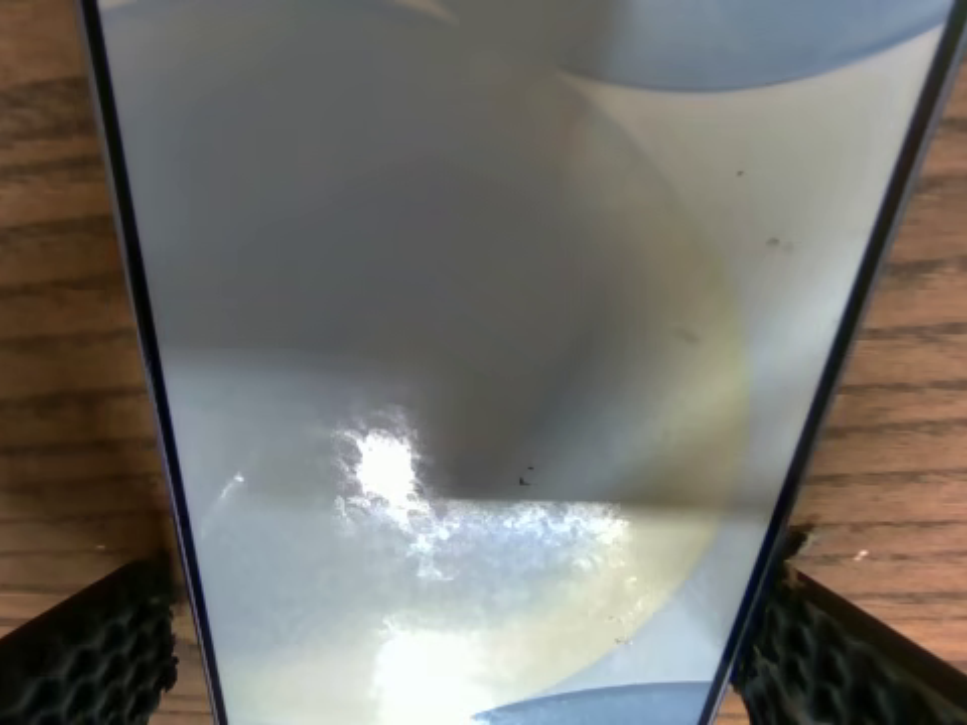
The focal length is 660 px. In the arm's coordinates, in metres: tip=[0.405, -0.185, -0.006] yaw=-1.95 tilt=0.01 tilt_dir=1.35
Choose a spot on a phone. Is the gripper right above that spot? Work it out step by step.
Phone: at (510, 218)
Going straight down, the gripper lands at: (422, 595)
Error right in the picture ≈ 0.008 m
Error up in the picture ≈ 0.057 m
Picture right, in the arm's axes = (cos(yaw), sin(yaw)) = (cos(-1.95), sin(-1.95)) = (-0.370, -0.929)
Picture up, in the arm's axes = (-sin(yaw), cos(yaw)) = (0.929, -0.370)
Move = error right × picture right + error up × picture up = 0.008 × (-0.370, -0.929) + 0.057 × (0.929, -0.370) = (0.050, -0.029) m
Goal = tip + move = (0.405, -0.185) + (0.050, -0.029) = (0.455, -0.214) m
Distance to move = √(0.050² + (-0.029)²) = 0.058 m
Lined up (within 0.02 m)? 0.058 ≥ 0.02, so no
